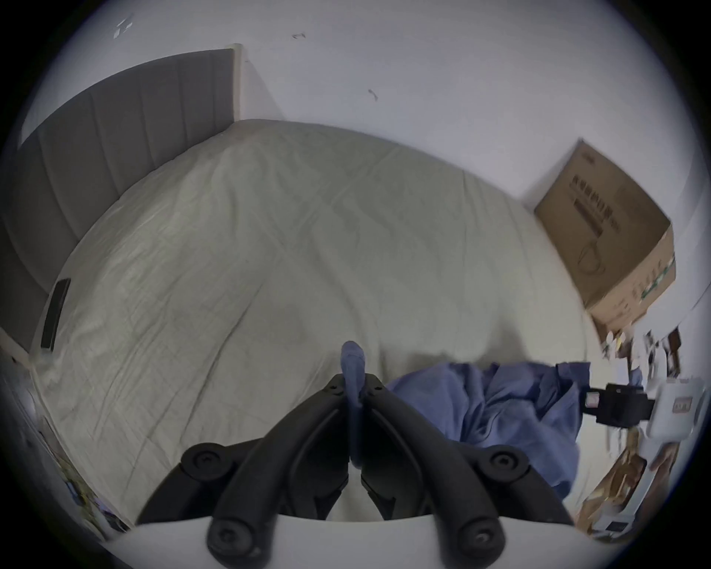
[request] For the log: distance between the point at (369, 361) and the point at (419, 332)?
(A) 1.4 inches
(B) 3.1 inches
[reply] B
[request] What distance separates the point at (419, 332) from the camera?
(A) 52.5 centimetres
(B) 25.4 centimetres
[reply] B
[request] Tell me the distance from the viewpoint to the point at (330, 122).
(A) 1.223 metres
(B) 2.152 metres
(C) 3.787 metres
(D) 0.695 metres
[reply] D
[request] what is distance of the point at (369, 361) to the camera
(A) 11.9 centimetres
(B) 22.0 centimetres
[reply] B
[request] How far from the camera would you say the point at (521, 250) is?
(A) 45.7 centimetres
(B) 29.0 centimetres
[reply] A
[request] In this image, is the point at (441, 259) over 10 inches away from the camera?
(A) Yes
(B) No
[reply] A
